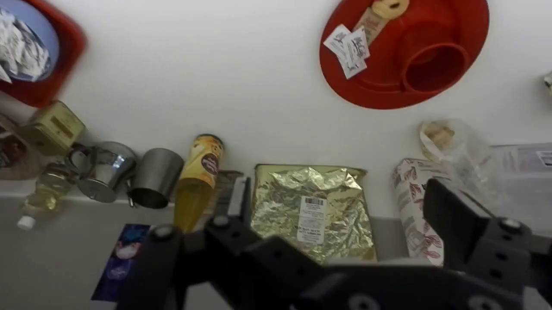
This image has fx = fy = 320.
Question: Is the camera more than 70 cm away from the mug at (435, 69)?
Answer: nope

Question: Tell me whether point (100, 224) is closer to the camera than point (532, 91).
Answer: nope

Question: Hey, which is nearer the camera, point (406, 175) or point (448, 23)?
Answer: point (448, 23)

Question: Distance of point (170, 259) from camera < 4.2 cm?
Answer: nope

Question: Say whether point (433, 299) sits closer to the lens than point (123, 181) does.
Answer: yep

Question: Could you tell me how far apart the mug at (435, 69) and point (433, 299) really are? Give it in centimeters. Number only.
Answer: 54.6

